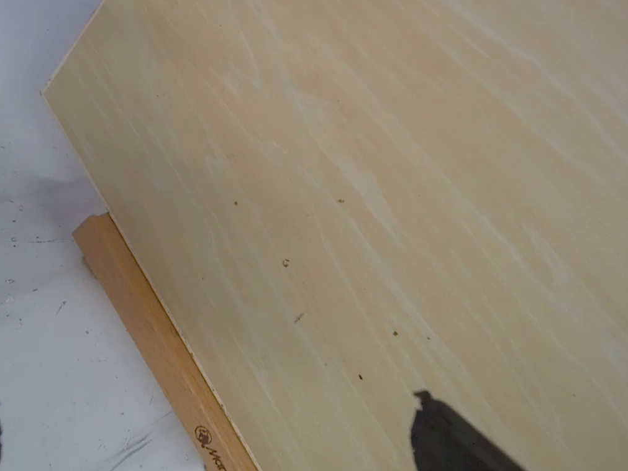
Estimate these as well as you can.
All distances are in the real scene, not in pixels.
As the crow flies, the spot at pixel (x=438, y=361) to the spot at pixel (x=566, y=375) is 43 millimeters.
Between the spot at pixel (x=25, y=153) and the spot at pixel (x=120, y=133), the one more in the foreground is the spot at pixel (x=120, y=133).
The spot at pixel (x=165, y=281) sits 238 millimeters from the camera.
